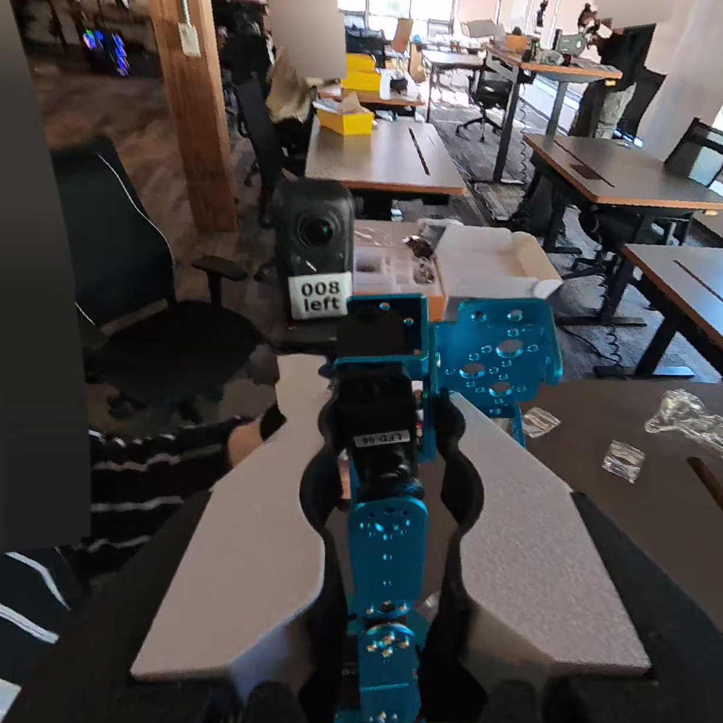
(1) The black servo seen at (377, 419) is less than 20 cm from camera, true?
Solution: yes
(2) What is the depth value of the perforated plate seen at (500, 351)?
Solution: The depth is 13.6 cm.
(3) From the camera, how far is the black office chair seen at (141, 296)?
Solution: Approximately 183.8 cm.
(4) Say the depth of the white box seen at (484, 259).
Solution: The white box seen at (484, 259) sits about 166.3 cm away.
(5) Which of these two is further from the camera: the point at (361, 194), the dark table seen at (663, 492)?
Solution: The point at (361, 194), by depth.
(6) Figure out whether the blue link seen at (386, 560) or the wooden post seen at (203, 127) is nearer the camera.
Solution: That's the blue link.
